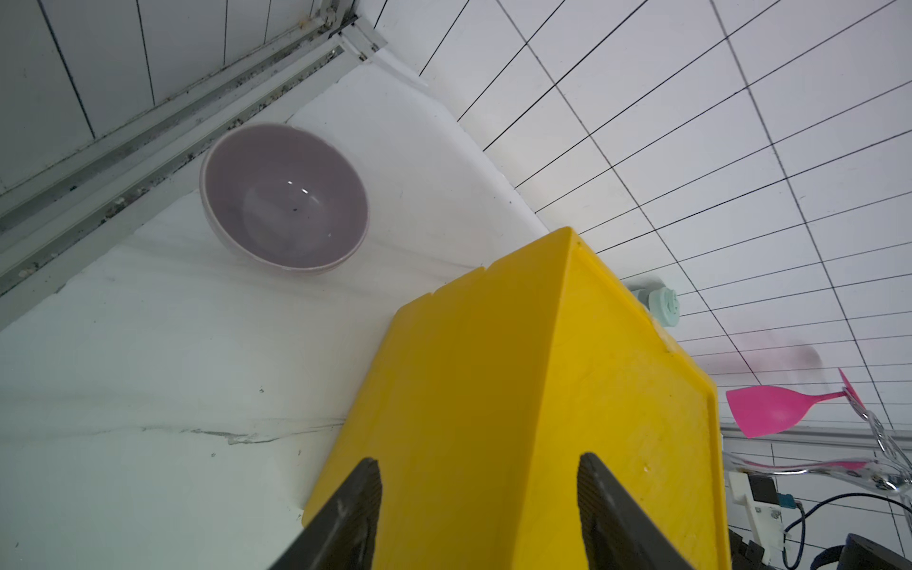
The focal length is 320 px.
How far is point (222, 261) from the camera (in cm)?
26.2
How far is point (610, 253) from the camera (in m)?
0.576
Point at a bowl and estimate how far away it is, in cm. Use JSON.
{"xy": [283, 194], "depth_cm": 29.1}
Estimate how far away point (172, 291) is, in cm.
23.9
